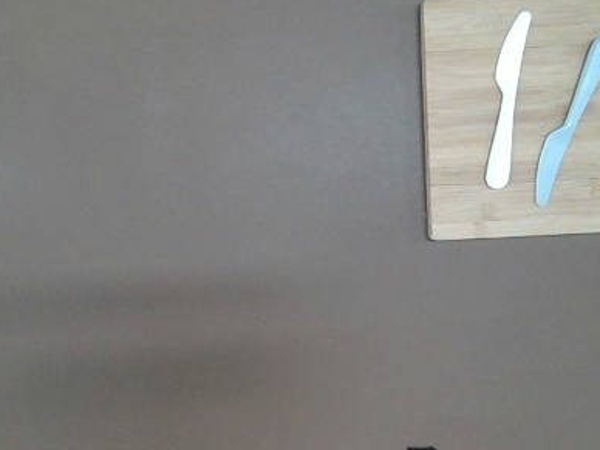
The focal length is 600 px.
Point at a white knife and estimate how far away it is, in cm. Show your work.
Position in the image: (511, 53)
Edge pixels: (494, 188), (517, 18)
Apparent size = sqrt((517 - 494)**2 + (188 - 18)**2) = 172 px
Actual size ~ 16.7 cm
Depth = focal length * actual size / apparent size = 600 * 16.7 / 172 = 58.3 cm
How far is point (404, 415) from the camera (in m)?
0.63
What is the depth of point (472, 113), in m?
0.59
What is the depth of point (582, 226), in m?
0.60
